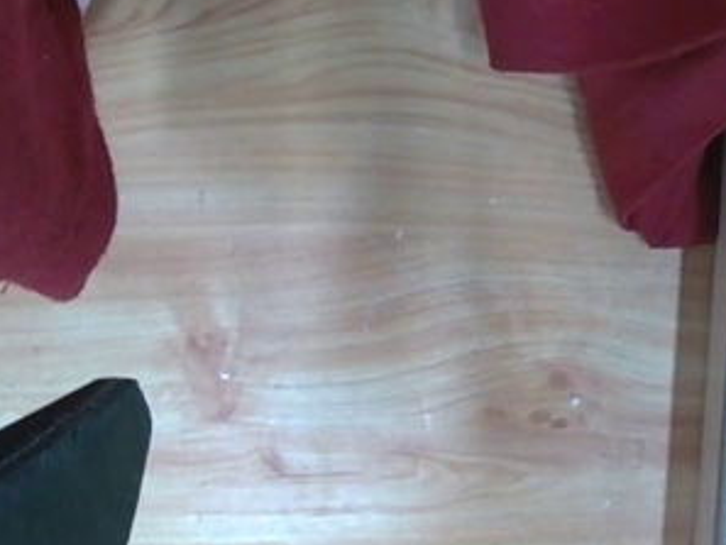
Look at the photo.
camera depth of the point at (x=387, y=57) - 0.271 m
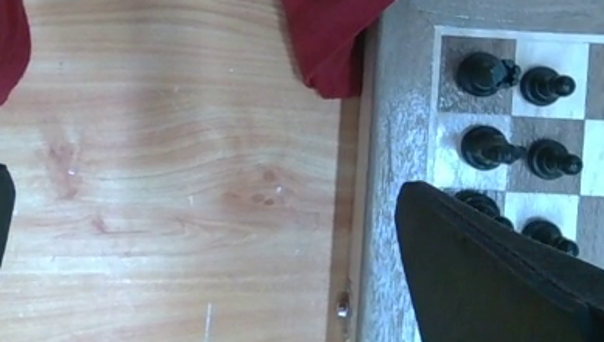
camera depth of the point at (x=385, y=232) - 0.283 m
